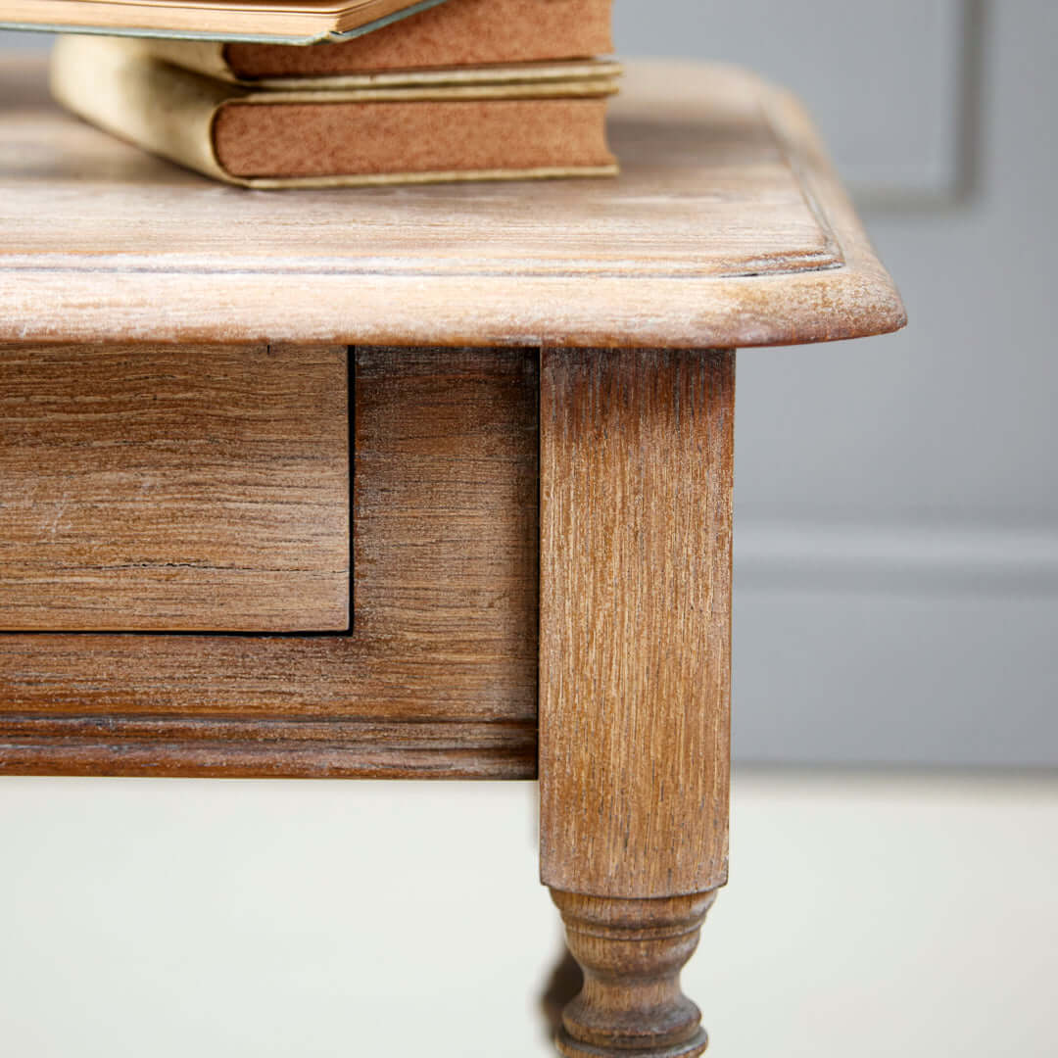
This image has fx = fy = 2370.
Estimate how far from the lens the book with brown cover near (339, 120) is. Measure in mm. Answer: 677mm
